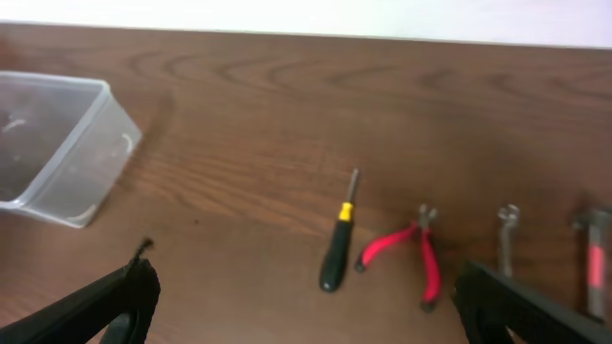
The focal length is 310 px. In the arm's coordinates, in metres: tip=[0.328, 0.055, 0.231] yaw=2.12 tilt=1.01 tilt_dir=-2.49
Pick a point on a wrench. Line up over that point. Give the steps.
Wrench: at (507, 240)
Where the gripper would land: (345, 343)
Error right in the picture ≈ 0.171 m
Error up in the picture ≈ 0.091 m
Picture right, in the arm's axes = (cos(yaw), sin(yaw)) = (cos(2.12), sin(2.12)) = (-0.522, 0.853)
Picture up, in the arm's axes = (-sin(yaw), cos(yaw)) = (-0.853, -0.522)
Move = error right × picture right + error up × picture up = 0.171 × (-0.522, 0.853) + 0.091 × (-0.853, -0.522) = (-0.167, 0.098) m
New position = tip + move = (0.328, 0.055) + (-0.167, 0.098) = (0.161, 0.153) m
Length of the move = √((-0.167)² + 0.098²) = 0.194 m
Lined up already (within 0.02 m)? 0.194 ≥ 0.02, so no
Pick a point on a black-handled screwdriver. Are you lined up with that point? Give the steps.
Black-handled screwdriver: at (337, 250)
Where the gripper would land: (345, 343)
Error right in the picture ≈ -0.003 m
Error up in the picture ≈ 0.084 m
Picture right, in the arm's axes = (cos(yaw), sin(yaw)) = (cos(2.12), sin(2.12)) = (-0.522, 0.853)
Picture up, in the arm's axes = (-sin(yaw), cos(yaw)) = (-0.853, -0.522)
Move = error right × picture right + error up × picture up = -0.003 × (-0.522, 0.853) + 0.084 × (-0.853, -0.522) = (-0.070, -0.046) m
New position = tip + move = (0.328, 0.055) + (-0.070, -0.046) = (0.258, 0.009) m
Length of the move = √((-0.070)² + (-0.046)²) = 0.084 m
Lined up (within 0.02 m)? 0.084 ≥ 0.02, so no
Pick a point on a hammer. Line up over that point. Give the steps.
Hammer: at (595, 260)
Where the gripper would land: (345, 343)
Error right in the picture ≈ 0.239 m
Error up in the picture ≈ 0.067 m
Picture right, in the arm's axes = (cos(yaw), sin(yaw)) = (cos(2.12), sin(2.12)) = (-0.522, 0.853)
Picture up, in the arm's axes = (-sin(yaw), cos(yaw)) = (-0.853, -0.522)
Move = error right × picture right + error up × picture up = 0.239 × (-0.522, 0.853) + 0.067 × (-0.853, -0.522) = (-0.182, 0.169) m
New position = tip + move = (0.328, 0.055) + (-0.182, 0.169) = (0.146, 0.224) m
Length of the move = √((-0.182)² + 0.169²) = 0.248 m
Lined up already (within 0.02 m)? 0.248 ≥ 0.02, so no
